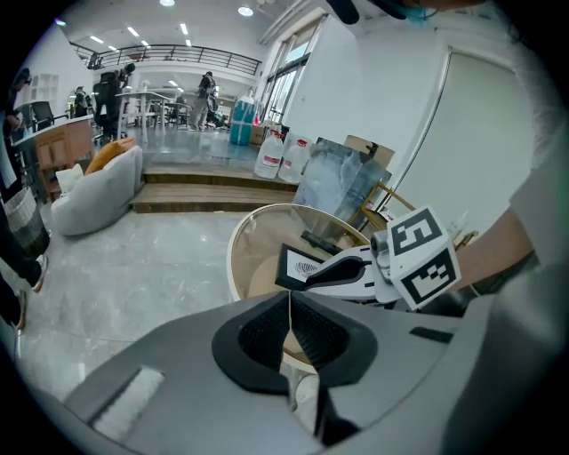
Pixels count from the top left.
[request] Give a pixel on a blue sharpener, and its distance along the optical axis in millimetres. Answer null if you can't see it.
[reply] null
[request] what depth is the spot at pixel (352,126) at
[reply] ~1221mm
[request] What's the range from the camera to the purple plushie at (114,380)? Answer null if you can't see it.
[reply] null
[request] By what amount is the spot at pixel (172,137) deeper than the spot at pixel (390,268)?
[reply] ~1640mm
